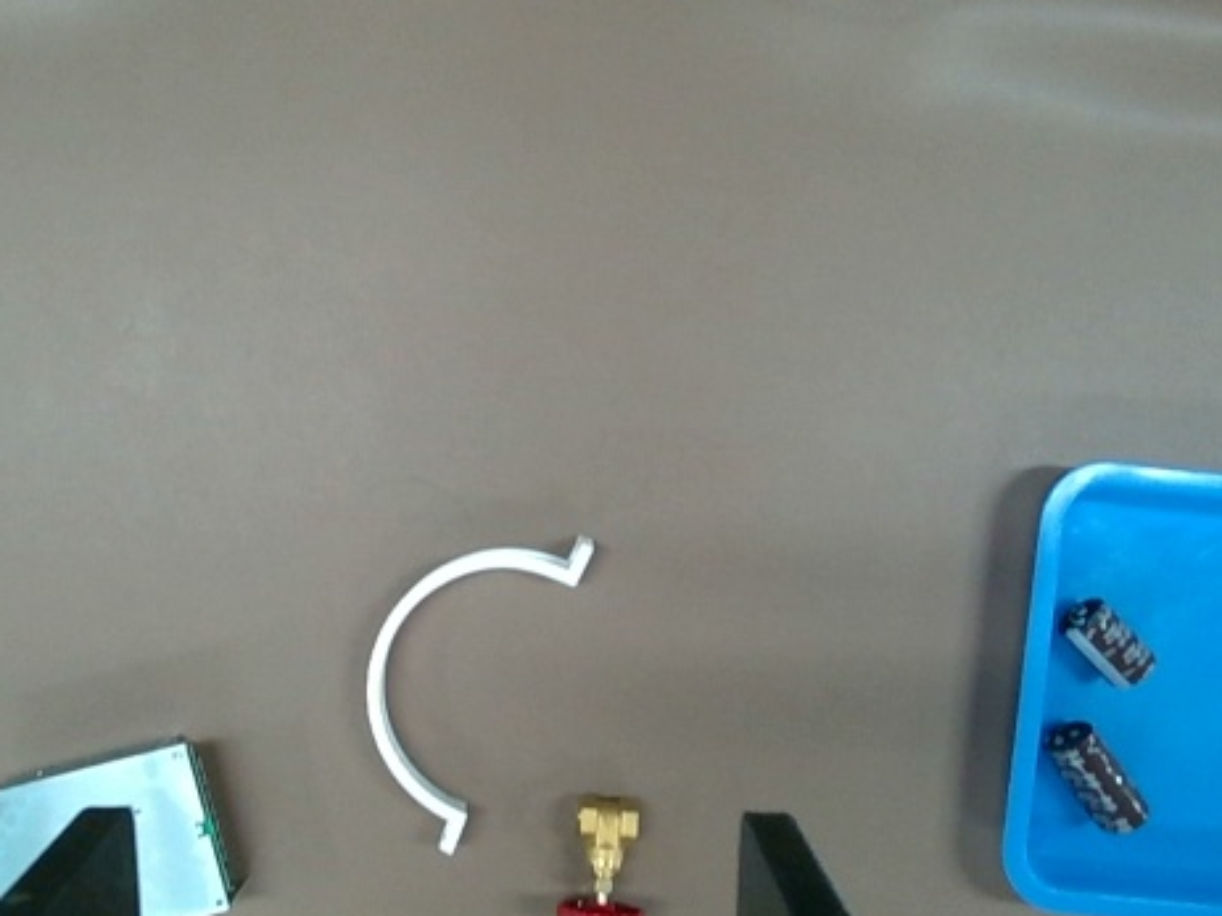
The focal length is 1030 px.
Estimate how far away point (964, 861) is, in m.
0.617
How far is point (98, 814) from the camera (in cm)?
14.9
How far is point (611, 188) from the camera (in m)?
0.609
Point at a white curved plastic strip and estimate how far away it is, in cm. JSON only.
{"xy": [555, 568], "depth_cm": 59.9}
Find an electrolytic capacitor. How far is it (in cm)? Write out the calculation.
Pixel: (1088, 766)
Edge pixels: (1061, 726), (1130, 829)
Span in pixels = sqrt((1130 - 1061)^2 + (829 - 726)^2) = 124 px
Actual span: about 6.8 cm
Distance = focal length * actual span / span in pixels = 1030 * 6.8 / 124 = 56.5 cm
